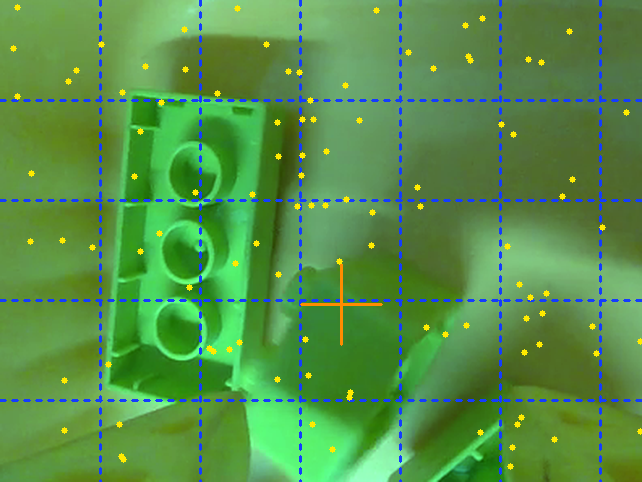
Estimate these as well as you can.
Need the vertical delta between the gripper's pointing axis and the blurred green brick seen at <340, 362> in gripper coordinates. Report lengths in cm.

up 0.4 cm

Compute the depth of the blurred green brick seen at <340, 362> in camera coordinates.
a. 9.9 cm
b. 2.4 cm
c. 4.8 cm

a

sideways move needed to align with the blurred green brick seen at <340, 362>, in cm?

left 0.6 cm

